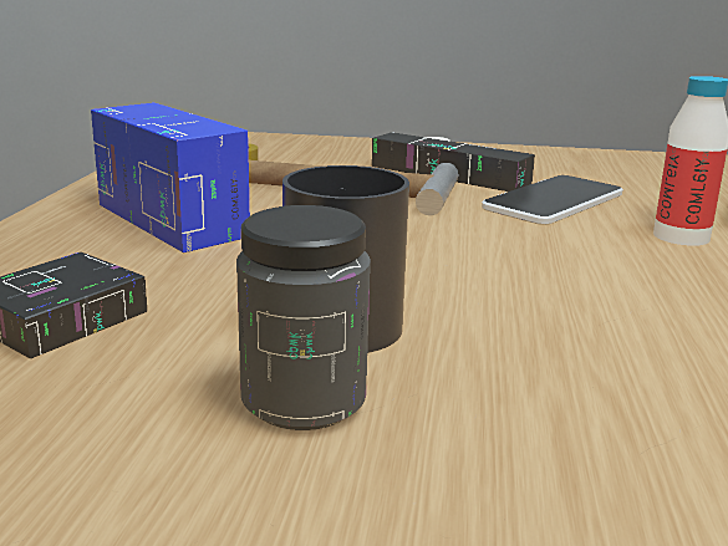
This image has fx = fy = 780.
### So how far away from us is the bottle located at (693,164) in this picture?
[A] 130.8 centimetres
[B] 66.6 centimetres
[B] 66.6 centimetres

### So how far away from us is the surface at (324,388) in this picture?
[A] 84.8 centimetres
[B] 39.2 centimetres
[B] 39.2 centimetres

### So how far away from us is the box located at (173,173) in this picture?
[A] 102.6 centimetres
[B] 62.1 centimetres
[B] 62.1 centimetres

